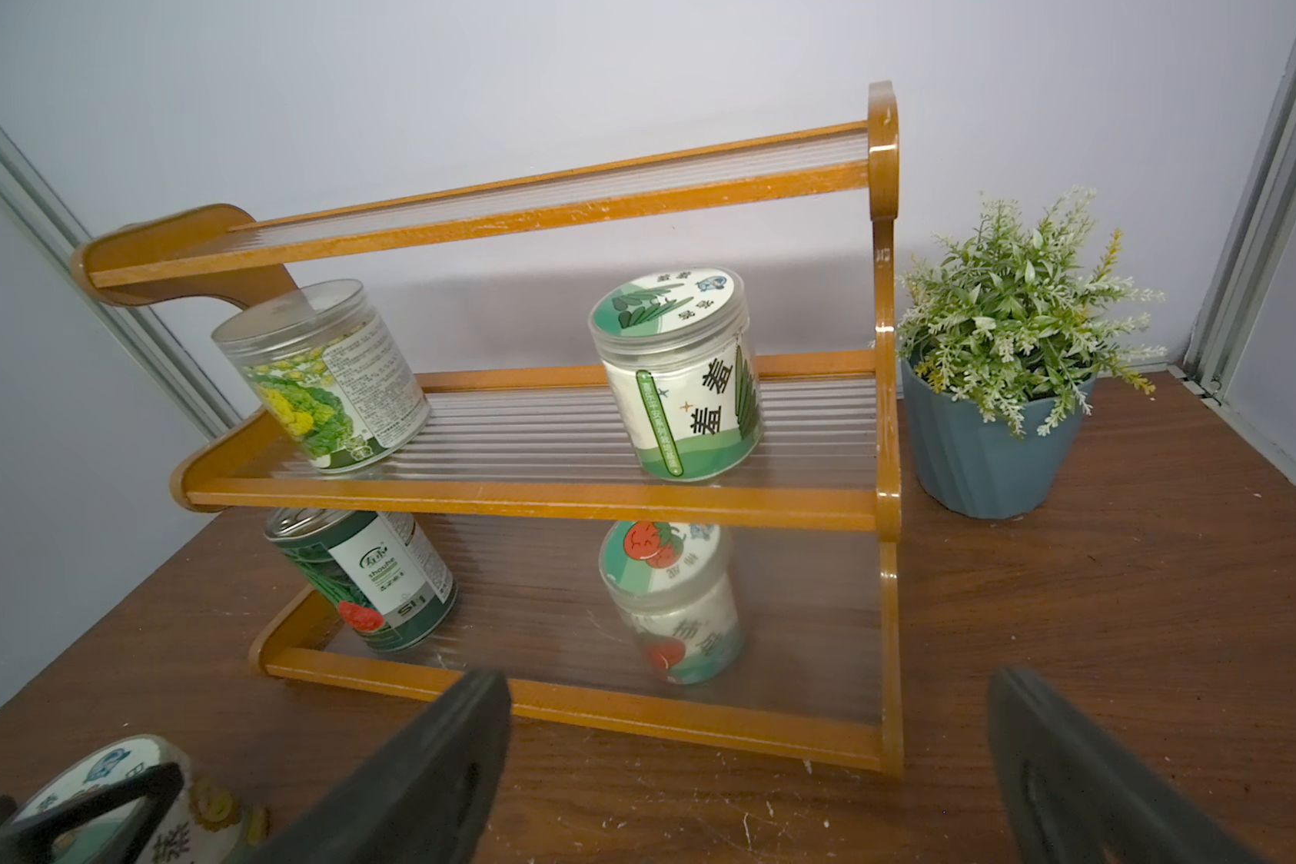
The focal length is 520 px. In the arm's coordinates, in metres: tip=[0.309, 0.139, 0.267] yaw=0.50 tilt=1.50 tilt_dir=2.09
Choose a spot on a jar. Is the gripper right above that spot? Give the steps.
Jar: pixel (310, 347)
Going straight down, the gripper lands: below the picture
Gap right in the picture ≈ -0.264 m
Gap up in the picture ≈ 0.233 m
Picture right, in the arm's axes = (cos(yaw), sin(yaw)) = (cos(0.50), sin(0.50)) = (0.878, 0.479)
Picture up, in the arm's axes = (-sin(yaw), cos(yaw)) = (-0.479, 0.878)
Move = gap right × picture right + gap up × picture up = -0.264 × (0.878, 0.479) + 0.233 × (-0.479, 0.878) = (-0.343, 0.078) m
New position = tip + move = (0.309, 0.139) + (-0.343, 0.078) = (-0.034, 0.217) m
Distance to move = √((-0.343)² + 0.078²) = 0.352 m
Lined up (within 0.02 m)? 0.352 ≥ 0.02, so no
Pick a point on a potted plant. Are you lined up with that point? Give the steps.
Potted plant: pixel (1007, 337)
Going straight down, the gripper lands: below the picture
Gap right in the picture ≈ 0.164 m
Gap up in the picture ≈ 0.252 m
Picture right, in the arm's axes = (cos(yaw), sin(yaw)) = (cos(0.50), sin(0.50)) = (0.878, 0.479)
Picture up, in the arm's axes = (-sin(yaw), cos(yaw)) = (-0.479, 0.878)
Move = gap right × picture right + gap up × picture up = 0.164 × (0.878, 0.479) + 0.252 × (-0.479, 0.878) = (0.023, 0.300) m
New position = tip + move = (0.309, 0.139) + (0.023, 0.300) = (0.332, 0.439) m
Distance to move = √(0.023² + 0.300²) = 0.301 m
Lined up (within 0.02 m)? 0.301 ≥ 0.02, so no
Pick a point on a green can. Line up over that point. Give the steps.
Green can: pixel (367, 558)
Going straight down, the gripper lands: below the picture
Gap right in the picture ≈ -0.289 m
Gap up in the picture ≈ 0.203 m
Picture right, in the arm's axes = (cos(yaw), sin(yaw)) = (cos(0.50), sin(0.50)) = (0.878, 0.479)
Picture up, in the arm's axes = (-sin(yaw), cos(yaw)) = (-0.479, 0.878)
Move = gap right × picture right + gap up × picture up = -0.289 × (0.878, 0.479) + 0.203 × (-0.479, 0.878) = (-0.351, 0.040) m
New position = tip + move = (0.309, 0.139) + (-0.351, 0.040) = (-0.042, 0.179) m
Distance to move = √((-0.351)² + 0.040²) = 0.353 m
Lined up before moving (within 0.02 m)? 0.353 ≥ 0.02, so no
